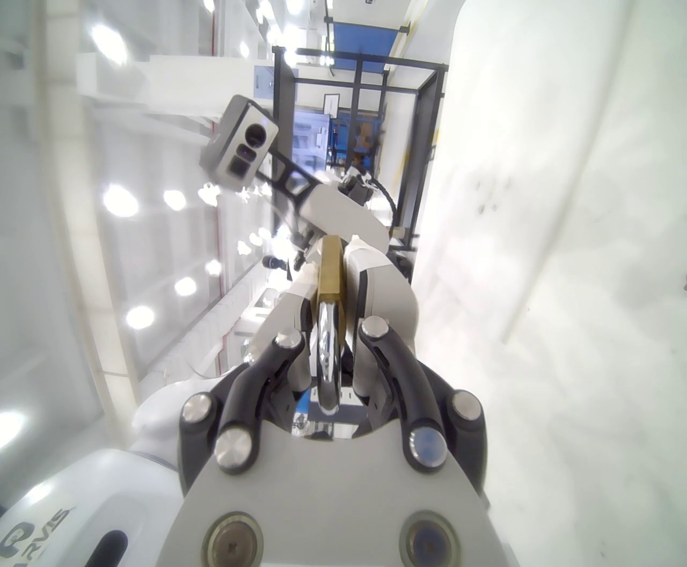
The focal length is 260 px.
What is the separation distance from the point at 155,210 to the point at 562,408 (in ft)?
13.647

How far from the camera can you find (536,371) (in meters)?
0.202

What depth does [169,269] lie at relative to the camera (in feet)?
12.222

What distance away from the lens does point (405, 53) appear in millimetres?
3127

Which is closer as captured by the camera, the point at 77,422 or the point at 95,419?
the point at 77,422

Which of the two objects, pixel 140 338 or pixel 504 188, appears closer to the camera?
pixel 504 188

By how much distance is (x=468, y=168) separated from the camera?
0.340 m

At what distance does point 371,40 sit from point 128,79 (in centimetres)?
293.1

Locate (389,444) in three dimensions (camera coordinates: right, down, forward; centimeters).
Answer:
(1.2, 4.2, 6.0)

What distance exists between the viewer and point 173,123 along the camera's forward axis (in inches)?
133.43

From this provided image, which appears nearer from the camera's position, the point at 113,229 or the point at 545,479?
the point at 545,479

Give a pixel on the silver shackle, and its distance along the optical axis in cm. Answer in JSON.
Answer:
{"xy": [327, 349], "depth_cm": 9.5}

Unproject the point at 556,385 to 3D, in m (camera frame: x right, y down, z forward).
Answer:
(0.160, 0.086, 0.182)

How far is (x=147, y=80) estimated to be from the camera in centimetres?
264.8

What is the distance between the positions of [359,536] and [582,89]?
0.285 metres

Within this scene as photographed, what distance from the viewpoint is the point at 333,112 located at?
3431 mm

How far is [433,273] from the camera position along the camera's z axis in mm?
429

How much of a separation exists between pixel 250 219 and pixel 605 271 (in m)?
5.966
